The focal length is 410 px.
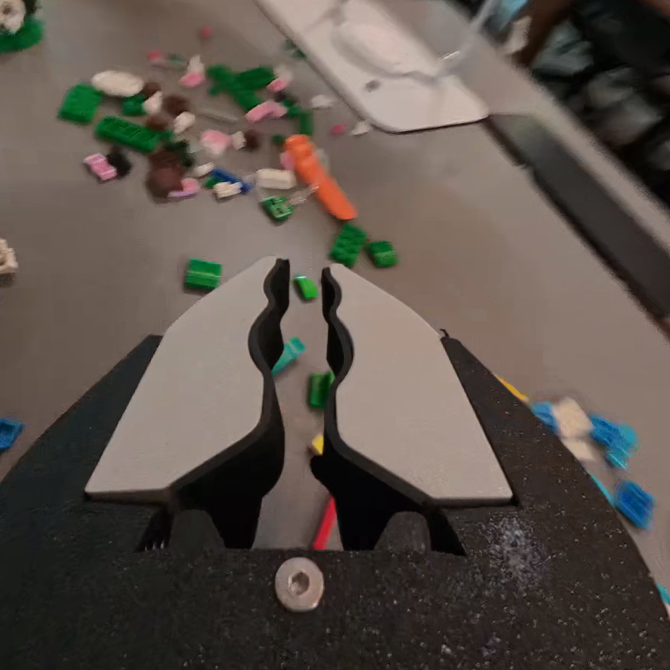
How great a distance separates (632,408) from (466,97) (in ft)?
1.102

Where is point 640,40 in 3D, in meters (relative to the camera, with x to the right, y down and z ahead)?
(0.960, -0.939, 1.304)

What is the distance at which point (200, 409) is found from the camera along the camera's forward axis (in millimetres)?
76

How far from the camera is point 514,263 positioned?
317 mm

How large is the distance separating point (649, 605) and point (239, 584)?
0.051 metres

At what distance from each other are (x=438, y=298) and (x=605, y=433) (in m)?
0.120

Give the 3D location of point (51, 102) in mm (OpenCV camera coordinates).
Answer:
(-169, -139, 222)

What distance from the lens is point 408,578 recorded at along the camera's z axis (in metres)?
0.054

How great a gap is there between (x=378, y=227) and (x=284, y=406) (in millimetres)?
147

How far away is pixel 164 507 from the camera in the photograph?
6.3 cm

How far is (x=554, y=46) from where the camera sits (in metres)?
2.391

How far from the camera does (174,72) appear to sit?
0.913ft

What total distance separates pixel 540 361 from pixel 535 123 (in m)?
0.345

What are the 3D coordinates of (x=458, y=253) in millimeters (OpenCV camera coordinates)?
(87, -60, 298)

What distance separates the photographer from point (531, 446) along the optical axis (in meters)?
0.075

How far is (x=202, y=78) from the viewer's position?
286 mm

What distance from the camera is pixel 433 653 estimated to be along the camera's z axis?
0.159ft

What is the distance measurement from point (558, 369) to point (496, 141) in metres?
0.261
